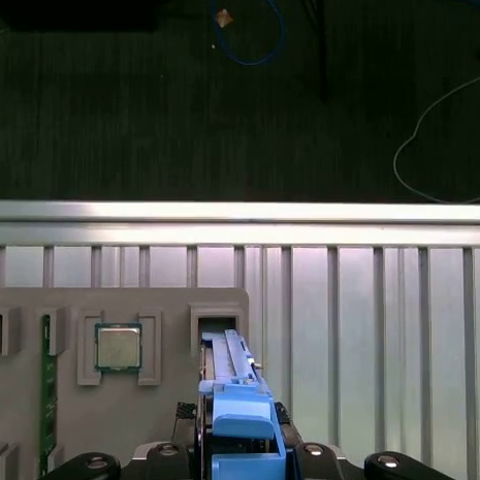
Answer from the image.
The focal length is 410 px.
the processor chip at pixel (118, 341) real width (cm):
3.4
